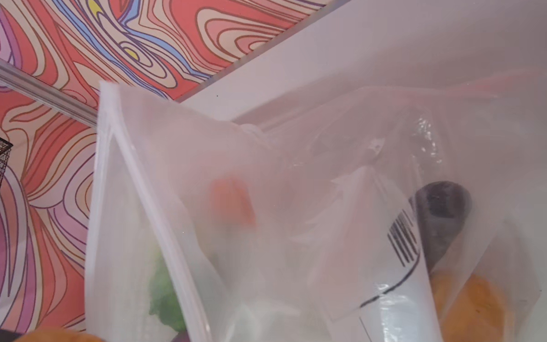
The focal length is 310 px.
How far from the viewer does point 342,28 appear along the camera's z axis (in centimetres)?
47.8

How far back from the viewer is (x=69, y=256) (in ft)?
2.184

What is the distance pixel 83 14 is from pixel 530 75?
63.7 cm

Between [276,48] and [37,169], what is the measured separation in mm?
603

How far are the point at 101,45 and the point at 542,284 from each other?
2.361 ft

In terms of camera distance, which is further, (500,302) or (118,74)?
(118,74)

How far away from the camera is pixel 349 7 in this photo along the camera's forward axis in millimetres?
484

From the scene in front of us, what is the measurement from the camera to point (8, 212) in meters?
0.581

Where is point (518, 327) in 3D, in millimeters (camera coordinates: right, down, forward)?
(179, 112, 266)

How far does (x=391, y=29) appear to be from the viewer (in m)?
0.431

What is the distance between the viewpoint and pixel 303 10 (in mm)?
544

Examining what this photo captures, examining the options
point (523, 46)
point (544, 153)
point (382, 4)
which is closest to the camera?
point (544, 153)

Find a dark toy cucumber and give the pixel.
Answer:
(440, 215)

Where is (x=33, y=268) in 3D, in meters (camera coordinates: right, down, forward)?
(-0.551, 0.208, 0.596)

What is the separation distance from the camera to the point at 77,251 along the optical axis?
68.3cm

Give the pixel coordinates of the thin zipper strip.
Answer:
(152, 198)

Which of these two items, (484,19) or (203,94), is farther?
(203,94)

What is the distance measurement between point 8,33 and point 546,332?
0.880 metres

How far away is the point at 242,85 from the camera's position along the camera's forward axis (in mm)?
574
